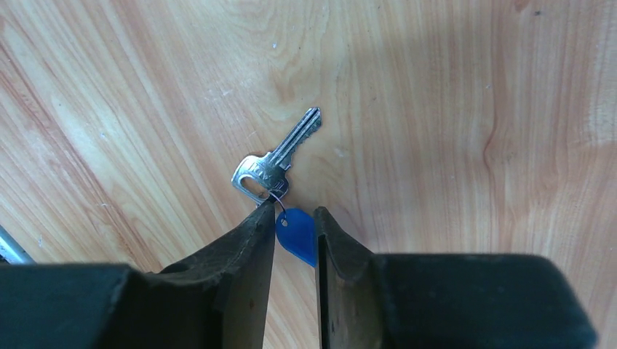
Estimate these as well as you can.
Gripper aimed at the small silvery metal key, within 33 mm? Yes.
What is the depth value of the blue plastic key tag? 151 mm.
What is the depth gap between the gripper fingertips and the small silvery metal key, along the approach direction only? 11 mm.
